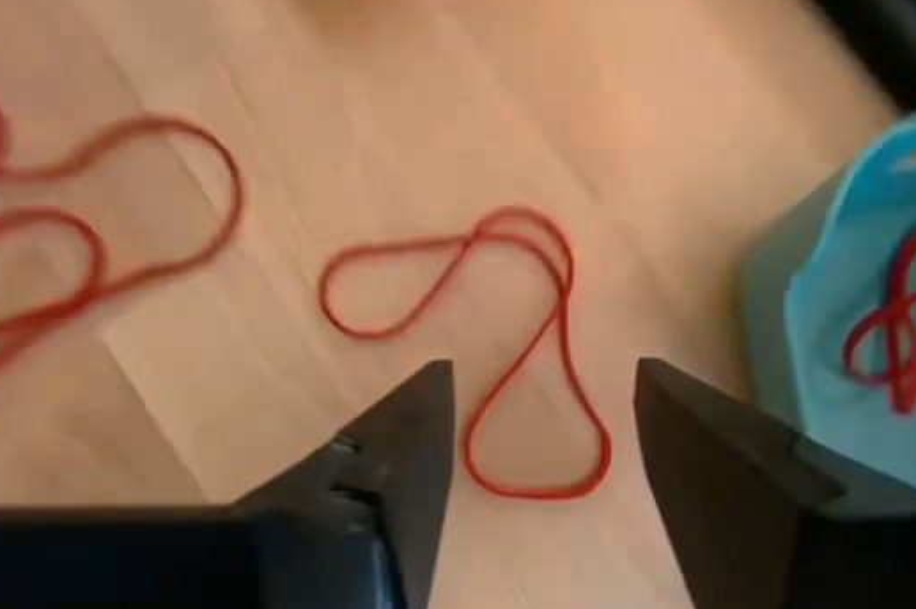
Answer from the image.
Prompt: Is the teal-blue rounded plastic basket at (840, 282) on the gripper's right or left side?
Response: Right, no doubt.

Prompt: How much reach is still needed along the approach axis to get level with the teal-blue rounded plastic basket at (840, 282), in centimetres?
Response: The teal-blue rounded plastic basket at (840, 282) is 7.1 centimetres ahead.

